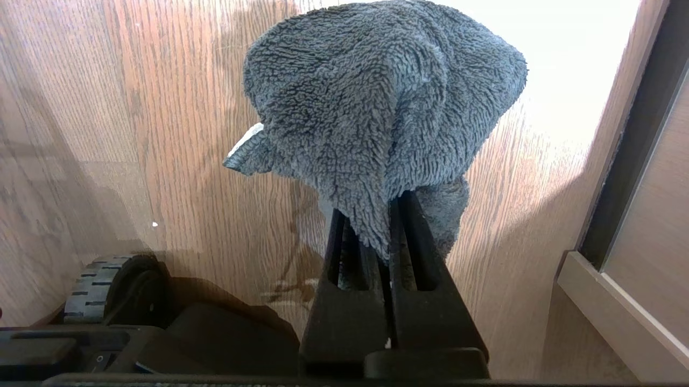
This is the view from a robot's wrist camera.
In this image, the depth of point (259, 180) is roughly 0.48 meters.
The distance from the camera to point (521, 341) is 0.61 meters.
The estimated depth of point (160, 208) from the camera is 0.50 meters.
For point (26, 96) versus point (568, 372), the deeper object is point (568, 372).
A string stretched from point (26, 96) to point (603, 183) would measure 0.78 meters.
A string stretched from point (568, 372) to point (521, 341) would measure 0.08 meters.
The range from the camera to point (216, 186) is 0.48 meters.
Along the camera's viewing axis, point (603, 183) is 0.48 meters out.
